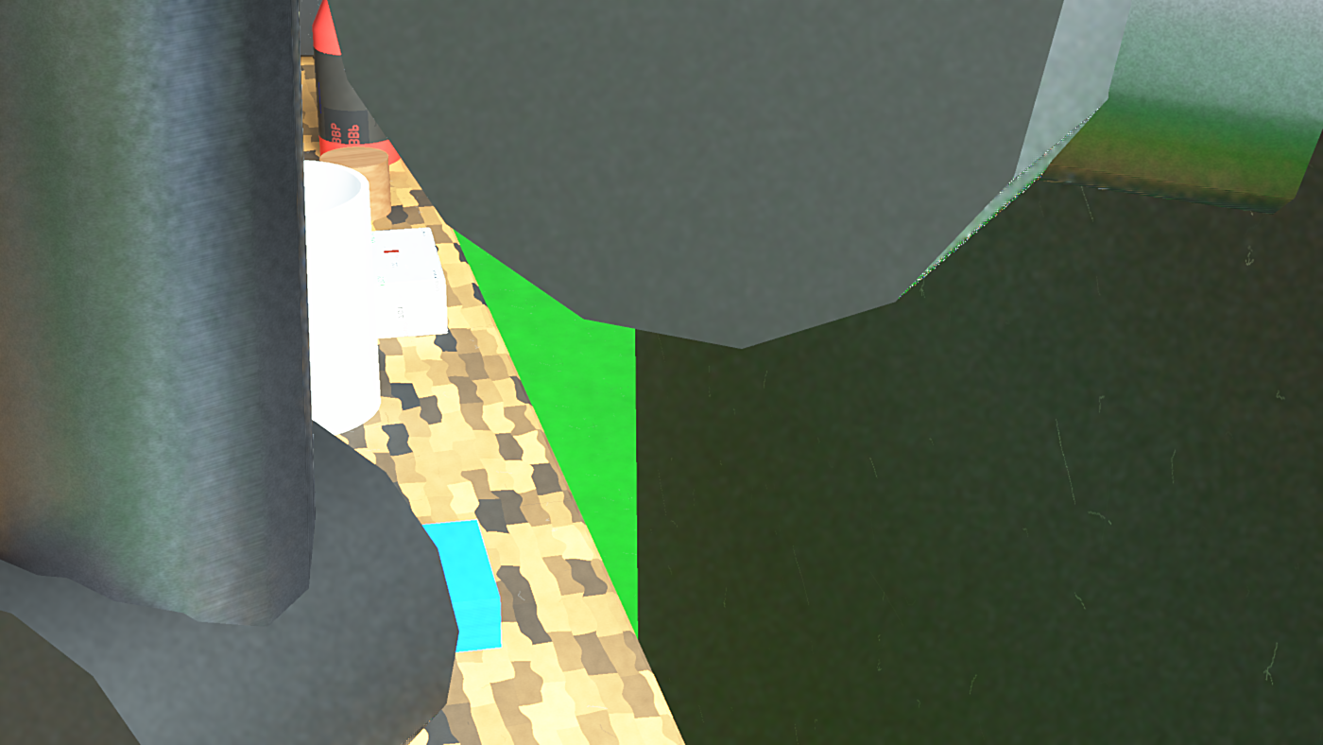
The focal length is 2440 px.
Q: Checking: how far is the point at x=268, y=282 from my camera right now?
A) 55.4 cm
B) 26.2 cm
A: A
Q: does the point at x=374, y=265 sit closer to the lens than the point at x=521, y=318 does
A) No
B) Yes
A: B
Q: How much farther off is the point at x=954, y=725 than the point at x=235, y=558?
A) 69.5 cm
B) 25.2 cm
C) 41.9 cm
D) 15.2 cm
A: A
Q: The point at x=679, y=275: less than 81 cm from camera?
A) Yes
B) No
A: A
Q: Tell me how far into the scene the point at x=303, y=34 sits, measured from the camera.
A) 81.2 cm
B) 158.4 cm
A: B
